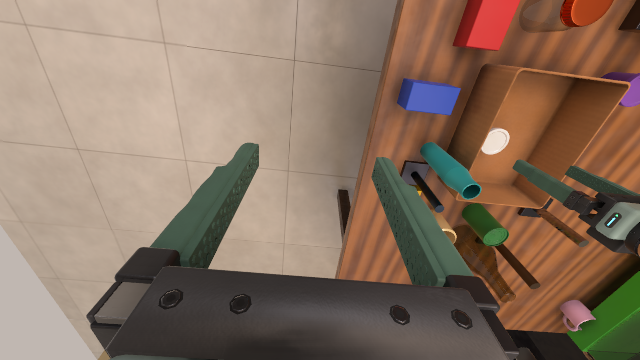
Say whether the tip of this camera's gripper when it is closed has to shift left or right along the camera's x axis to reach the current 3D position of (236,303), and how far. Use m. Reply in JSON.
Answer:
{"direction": "left", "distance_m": 0.017}

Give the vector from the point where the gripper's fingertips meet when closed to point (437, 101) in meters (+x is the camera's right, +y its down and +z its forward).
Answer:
(0.221, -0.133, 0.274)

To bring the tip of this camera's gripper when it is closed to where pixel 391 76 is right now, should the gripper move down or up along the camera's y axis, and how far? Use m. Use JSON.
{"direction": "up", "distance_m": 0.194}

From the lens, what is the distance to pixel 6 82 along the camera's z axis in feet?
3.871

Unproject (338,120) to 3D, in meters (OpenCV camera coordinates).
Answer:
(0.100, -0.320, 1.277)

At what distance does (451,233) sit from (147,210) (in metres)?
1.773

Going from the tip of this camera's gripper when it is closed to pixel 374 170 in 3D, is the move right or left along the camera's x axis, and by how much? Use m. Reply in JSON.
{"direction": "right", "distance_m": 0.040}

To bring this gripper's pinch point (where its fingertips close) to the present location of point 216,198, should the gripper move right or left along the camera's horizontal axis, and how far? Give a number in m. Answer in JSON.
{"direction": "left", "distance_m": 0.043}

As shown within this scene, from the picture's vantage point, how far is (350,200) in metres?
1.537

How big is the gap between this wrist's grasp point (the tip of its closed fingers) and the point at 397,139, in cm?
42.3

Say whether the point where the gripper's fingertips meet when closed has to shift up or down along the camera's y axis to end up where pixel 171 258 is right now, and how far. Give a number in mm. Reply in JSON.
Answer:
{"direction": "down", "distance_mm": 37}

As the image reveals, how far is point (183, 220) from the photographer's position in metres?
0.088

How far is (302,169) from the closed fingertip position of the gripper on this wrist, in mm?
1262

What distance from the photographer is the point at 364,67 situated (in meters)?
1.148

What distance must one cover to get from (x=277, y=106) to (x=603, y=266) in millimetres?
1390

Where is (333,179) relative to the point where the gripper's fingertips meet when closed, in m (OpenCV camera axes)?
(0.085, 0.010, 1.291)

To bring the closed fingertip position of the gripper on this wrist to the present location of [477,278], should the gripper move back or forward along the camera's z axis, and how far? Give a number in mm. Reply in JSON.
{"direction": "back", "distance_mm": 89}

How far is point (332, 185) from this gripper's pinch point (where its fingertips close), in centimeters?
131.6

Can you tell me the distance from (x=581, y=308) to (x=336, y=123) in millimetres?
1193

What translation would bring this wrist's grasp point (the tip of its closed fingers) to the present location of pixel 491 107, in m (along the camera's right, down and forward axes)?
(0.311, -0.117, 0.259)
